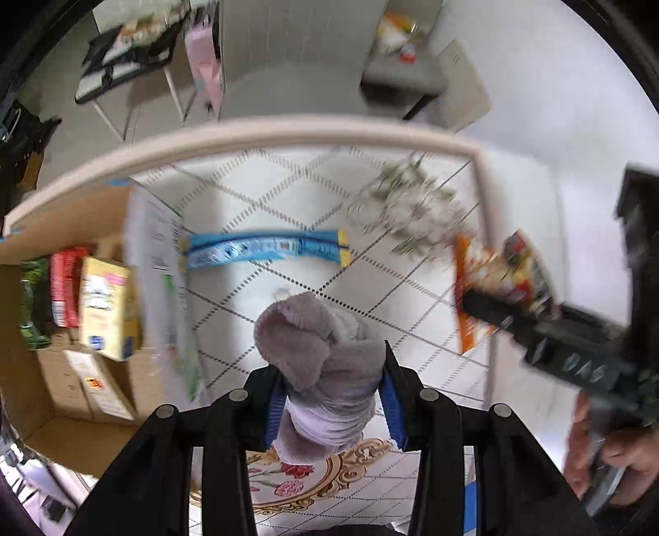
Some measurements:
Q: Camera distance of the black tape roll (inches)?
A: not in frame
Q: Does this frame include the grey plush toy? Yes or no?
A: yes
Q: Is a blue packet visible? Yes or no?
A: yes
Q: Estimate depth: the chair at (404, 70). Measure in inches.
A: 24
